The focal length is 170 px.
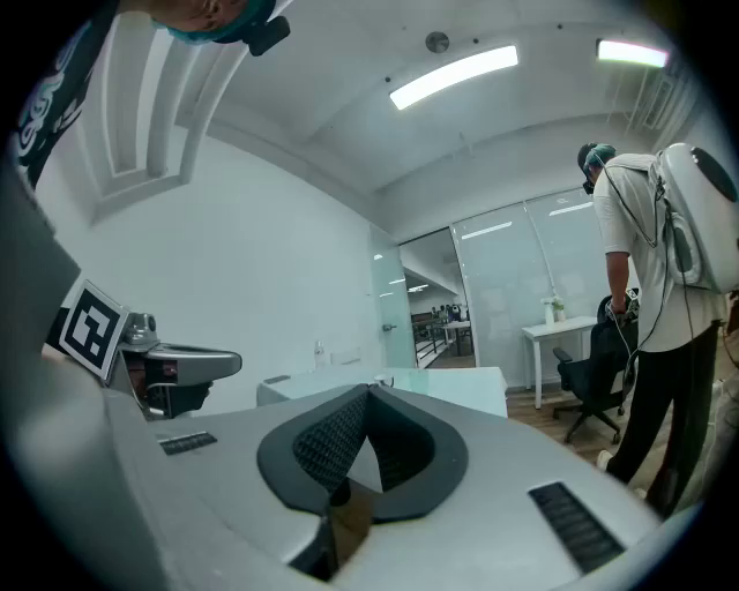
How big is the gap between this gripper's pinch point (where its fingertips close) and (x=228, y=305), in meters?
1.103

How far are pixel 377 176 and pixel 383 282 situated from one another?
5.848 ft

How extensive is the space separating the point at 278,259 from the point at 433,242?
234.0 centimetres

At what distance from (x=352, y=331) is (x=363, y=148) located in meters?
2.392

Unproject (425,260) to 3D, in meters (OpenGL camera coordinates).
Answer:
(0.920, 0.582, -2.801)

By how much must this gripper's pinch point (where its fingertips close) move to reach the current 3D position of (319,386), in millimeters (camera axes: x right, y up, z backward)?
(-259, -423, -722)

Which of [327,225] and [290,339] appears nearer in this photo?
[290,339]

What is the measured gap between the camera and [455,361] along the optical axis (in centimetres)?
340.0

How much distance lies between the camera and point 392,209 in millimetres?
2915

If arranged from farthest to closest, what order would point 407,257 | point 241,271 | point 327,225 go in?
point 407,257, point 327,225, point 241,271

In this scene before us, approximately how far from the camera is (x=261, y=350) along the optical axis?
954 mm

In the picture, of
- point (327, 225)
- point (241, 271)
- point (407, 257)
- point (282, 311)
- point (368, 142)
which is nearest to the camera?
point (241, 271)

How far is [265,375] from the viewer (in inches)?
36.65

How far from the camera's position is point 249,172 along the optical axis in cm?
104.0

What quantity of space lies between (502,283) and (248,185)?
2.800 m

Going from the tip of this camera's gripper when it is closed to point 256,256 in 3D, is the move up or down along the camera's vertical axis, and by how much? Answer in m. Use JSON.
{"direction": "up", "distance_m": 0.311}

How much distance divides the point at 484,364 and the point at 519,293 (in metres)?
0.989

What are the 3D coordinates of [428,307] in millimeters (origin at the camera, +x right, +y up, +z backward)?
(1216, -261, -3502)

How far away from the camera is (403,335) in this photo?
2366 mm

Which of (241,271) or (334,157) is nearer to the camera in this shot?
(241,271)

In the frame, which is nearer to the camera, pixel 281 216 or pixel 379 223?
pixel 281 216

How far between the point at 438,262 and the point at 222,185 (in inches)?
110.94

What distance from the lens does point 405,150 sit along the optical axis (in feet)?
6.732

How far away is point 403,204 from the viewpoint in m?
2.786

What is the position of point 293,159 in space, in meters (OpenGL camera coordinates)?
(-0.885, 1.566, -1.620)

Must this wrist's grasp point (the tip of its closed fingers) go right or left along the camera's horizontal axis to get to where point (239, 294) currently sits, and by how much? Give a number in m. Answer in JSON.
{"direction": "left", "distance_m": 0.785}

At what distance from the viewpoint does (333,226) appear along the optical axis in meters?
1.709
